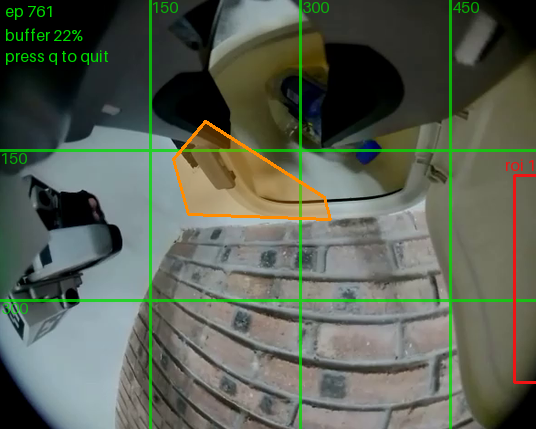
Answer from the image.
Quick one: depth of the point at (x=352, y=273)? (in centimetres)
18.0 centimetres
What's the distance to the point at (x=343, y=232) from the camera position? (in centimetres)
23.1 centimetres
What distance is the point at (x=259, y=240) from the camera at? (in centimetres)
31.1 centimetres
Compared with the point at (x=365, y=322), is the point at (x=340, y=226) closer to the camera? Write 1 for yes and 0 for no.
0
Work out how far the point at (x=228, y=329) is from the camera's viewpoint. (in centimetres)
20.1 centimetres
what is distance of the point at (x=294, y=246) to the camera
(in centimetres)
26.0 centimetres
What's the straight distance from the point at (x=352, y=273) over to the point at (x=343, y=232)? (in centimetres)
7.8 centimetres
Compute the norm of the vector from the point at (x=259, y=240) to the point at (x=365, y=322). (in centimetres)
24.7 centimetres
